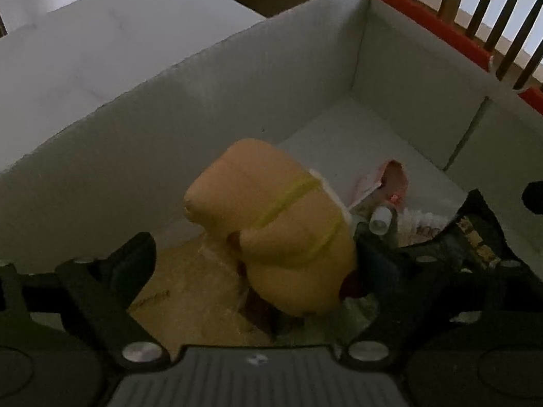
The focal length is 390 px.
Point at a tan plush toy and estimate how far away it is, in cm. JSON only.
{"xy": [281, 226], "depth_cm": 12.4}
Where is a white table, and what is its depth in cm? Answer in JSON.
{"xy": [54, 71], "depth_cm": 33.5}
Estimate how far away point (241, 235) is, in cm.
12.6
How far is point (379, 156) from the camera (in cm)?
27.4
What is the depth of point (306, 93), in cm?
26.0
